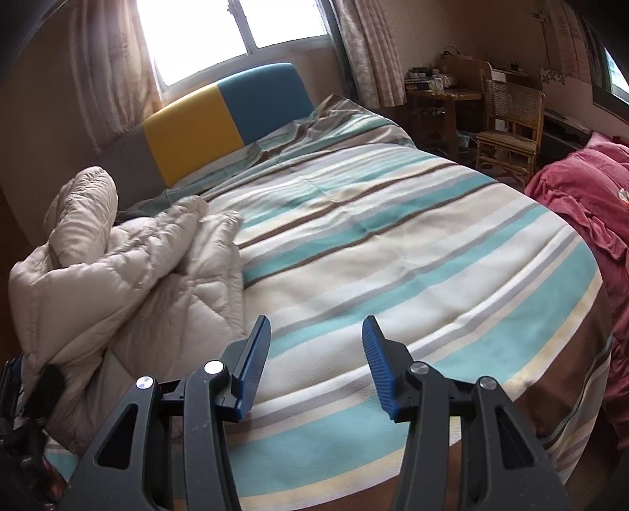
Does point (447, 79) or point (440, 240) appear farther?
point (447, 79)

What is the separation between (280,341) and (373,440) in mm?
117

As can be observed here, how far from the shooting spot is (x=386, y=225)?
28.6 cm

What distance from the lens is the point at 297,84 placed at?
3.050 feet

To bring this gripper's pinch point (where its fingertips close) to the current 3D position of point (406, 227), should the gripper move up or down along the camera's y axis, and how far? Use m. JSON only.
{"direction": "up", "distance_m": 0.081}

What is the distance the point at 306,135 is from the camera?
2.864 feet

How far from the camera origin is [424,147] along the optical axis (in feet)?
4.396

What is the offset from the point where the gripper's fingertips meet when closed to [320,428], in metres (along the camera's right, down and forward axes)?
(0.002, 0.076, 0.010)

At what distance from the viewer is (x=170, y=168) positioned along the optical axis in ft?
2.785

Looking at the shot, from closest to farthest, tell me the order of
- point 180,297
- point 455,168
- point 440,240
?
point 180,297 < point 440,240 < point 455,168

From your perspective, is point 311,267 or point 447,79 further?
point 447,79

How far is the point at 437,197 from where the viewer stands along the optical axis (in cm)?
30.1

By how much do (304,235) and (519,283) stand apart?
26.1 cm

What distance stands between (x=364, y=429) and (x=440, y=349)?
0.081m

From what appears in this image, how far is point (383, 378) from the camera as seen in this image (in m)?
0.080

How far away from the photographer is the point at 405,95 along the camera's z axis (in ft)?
3.805

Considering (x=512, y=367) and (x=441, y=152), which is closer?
(x=512, y=367)

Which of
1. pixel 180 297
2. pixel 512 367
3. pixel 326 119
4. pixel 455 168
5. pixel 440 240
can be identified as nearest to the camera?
pixel 512 367

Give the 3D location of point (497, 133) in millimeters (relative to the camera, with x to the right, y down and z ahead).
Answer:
(1082, -779, 983)

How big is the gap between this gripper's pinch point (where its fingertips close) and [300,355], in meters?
0.075

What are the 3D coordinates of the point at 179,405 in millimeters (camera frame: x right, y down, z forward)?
(-46, 48, 63)

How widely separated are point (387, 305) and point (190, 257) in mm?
190

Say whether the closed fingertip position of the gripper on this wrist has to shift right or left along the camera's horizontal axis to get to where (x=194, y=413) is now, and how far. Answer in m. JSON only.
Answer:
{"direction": "left", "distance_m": 0.036}

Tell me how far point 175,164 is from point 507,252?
1116 millimetres

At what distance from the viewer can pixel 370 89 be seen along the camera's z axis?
1097mm

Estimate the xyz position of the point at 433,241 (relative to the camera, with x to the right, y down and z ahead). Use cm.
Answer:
(13.1, -2.6, 24.6)

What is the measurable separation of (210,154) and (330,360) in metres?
1.013
